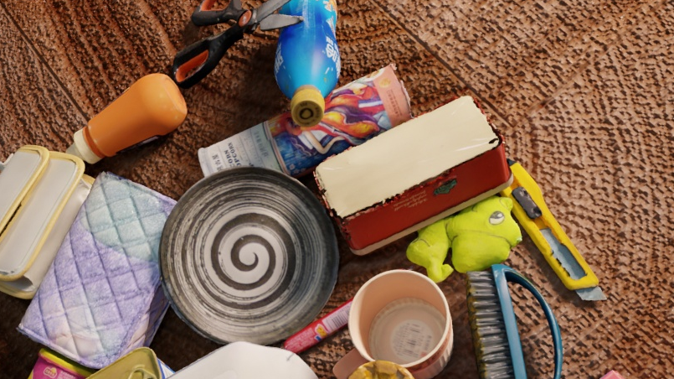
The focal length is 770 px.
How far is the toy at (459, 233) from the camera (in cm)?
72.3
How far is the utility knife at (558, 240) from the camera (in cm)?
71.1
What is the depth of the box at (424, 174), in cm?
72.5
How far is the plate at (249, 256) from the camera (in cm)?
76.2
